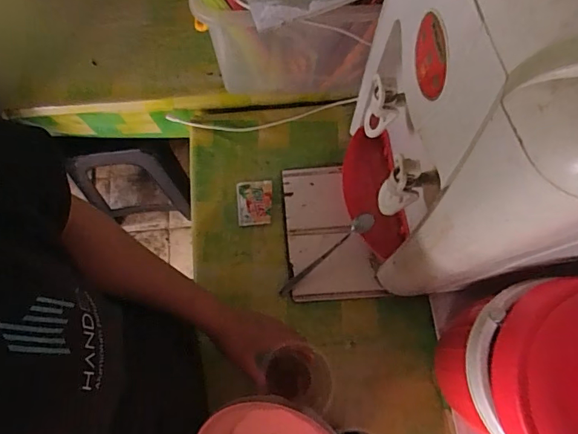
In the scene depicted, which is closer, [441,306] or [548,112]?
[548,112]

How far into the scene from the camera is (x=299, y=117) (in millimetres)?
754

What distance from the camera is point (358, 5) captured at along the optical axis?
20.79 inches

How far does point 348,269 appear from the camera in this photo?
2.209 ft

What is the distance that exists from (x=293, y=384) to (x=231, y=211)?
27.3 centimetres

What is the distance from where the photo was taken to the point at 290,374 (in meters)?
0.628

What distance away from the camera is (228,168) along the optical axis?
0.727 m

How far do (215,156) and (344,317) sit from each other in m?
0.333

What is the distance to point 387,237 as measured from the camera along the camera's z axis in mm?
659

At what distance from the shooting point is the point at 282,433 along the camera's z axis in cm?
42.1

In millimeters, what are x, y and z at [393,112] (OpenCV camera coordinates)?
(119, -120, 507)

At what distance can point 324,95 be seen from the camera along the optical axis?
744mm

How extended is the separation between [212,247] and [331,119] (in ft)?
0.979

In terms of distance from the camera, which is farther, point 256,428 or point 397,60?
point 397,60

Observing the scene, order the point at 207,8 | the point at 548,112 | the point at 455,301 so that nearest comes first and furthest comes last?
the point at 548,112, the point at 207,8, the point at 455,301

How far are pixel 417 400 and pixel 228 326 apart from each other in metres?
0.310

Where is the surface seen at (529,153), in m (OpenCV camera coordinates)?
(0.130, -0.035, 0.248)

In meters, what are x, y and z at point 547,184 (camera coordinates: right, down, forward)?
(0.139, -0.018, 0.248)

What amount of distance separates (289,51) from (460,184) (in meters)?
0.399

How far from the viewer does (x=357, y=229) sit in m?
0.658

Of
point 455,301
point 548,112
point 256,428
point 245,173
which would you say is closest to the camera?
point 548,112

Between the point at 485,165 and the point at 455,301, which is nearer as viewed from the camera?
the point at 485,165

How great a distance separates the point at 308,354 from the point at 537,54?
1.299 ft
